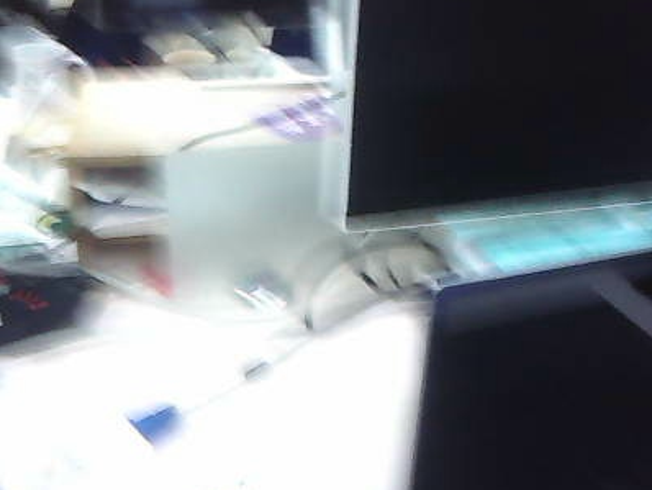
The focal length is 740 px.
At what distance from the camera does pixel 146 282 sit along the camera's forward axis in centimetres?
69.7

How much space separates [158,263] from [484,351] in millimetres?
322

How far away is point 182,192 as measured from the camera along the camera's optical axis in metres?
0.625

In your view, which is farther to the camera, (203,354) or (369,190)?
(203,354)

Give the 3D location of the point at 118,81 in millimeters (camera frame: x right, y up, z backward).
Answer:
(-222, 175, -785)

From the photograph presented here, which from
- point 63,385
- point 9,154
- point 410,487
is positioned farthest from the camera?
point 9,154

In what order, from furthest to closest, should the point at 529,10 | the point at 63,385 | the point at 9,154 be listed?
1. the point at 9,154
2. the point at 63,385
3. the point at 529,10

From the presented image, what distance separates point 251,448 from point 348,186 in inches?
8.33

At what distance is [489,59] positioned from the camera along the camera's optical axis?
0.432m

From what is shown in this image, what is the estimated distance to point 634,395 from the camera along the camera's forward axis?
22.07 inches

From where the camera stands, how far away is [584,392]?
0.564 meters

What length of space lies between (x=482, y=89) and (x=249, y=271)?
12.33 inches

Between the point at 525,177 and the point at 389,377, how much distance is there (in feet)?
0.684

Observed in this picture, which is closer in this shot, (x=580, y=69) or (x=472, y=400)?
(x=580, y=69)

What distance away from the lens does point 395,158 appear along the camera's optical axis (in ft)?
1.485

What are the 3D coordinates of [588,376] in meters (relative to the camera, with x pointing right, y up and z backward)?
(0.198, -0.099, -0.573)

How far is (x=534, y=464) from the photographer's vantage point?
1.680 feet

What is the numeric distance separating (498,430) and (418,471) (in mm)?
68

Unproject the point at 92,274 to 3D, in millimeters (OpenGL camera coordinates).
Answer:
(-220, -28, -694)

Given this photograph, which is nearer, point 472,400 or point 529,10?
point 529,10

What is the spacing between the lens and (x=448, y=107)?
1.453ft

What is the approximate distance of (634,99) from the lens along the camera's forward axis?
0.474 metres

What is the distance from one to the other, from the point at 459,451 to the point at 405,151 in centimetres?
21.6
